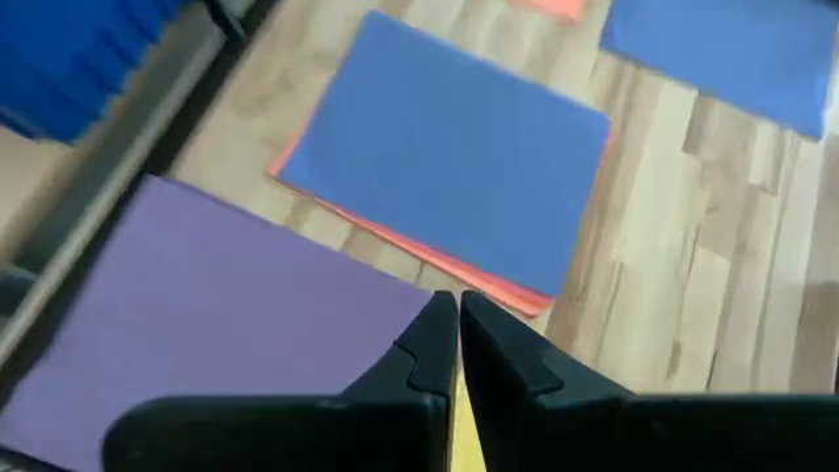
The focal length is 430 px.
will need to grip the blue sheet at pixel (x=447, y=150), how wide is it
Use millimetres.

305 millimeters

How far is the orange sheet at pixel (x=526, y=300) from the purple sheet at pixel (x=223, y=308)? Use millimetres.

289 millimeters

How far into the scene is the blue sheet at pixel (x=447, y=150), counting from the camera? Use millimetres.

458 millimeters

